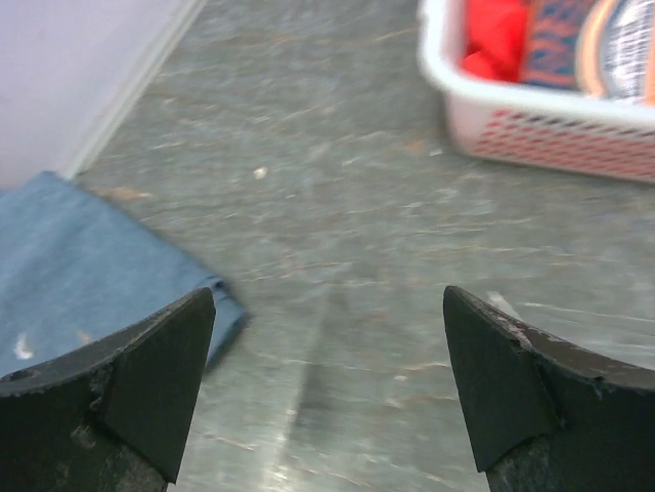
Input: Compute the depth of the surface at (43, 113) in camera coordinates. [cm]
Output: 36.0 cm.
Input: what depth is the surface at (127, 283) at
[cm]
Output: 26.3 cm.
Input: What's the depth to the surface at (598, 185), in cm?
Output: 30.1 cm.
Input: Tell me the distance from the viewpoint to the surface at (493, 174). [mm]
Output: 311 mm.
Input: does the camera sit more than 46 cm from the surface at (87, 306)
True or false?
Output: False.
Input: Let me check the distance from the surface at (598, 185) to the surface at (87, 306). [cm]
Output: 37.3 cm.
